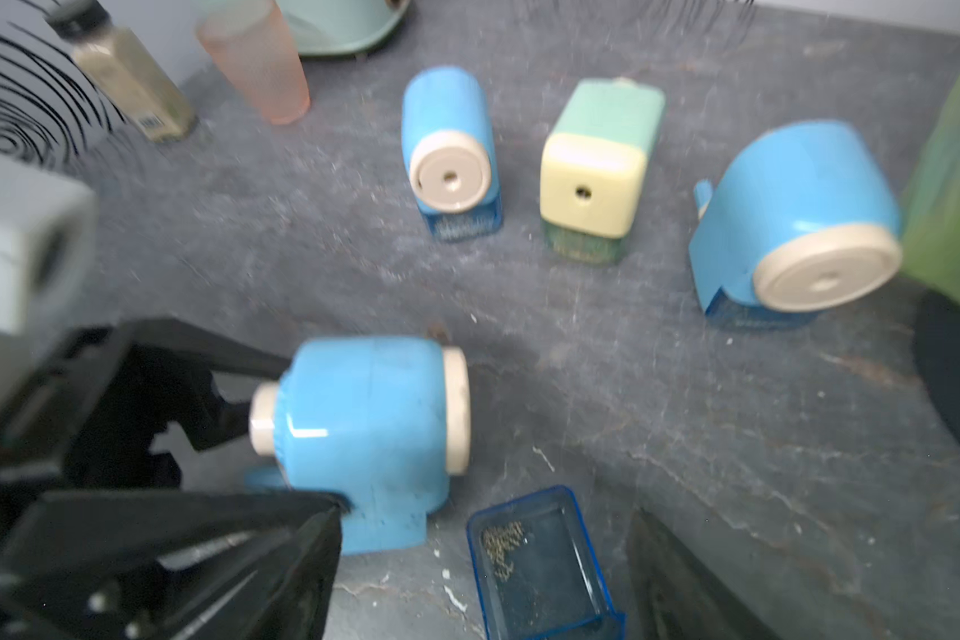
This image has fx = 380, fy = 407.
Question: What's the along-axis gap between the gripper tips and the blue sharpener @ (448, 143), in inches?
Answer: 6.4 inches

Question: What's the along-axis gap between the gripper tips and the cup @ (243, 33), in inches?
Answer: 12.4 inches

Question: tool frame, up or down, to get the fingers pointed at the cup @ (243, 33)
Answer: Up

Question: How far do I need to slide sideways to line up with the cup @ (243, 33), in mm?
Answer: 204 millimetres to the left

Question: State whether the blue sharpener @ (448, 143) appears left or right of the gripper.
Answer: Left

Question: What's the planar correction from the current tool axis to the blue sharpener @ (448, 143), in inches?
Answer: 0.9 inches to the left, then 2.9 inches up

